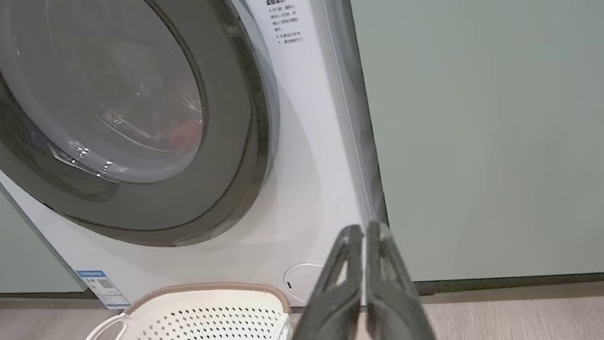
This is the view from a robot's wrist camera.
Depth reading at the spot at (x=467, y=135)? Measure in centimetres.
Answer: 43.9
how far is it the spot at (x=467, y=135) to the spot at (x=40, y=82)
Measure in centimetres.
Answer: 59.6
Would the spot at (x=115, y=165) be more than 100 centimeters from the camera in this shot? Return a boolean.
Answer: false
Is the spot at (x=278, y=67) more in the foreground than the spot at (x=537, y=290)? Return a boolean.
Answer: true
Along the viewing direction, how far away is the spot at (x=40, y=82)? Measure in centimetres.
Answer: 58.3
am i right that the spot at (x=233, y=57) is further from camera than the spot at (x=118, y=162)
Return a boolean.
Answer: false
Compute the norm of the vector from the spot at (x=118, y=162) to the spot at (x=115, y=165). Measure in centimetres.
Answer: 0.5
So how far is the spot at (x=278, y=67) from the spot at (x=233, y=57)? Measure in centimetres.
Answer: 5.0
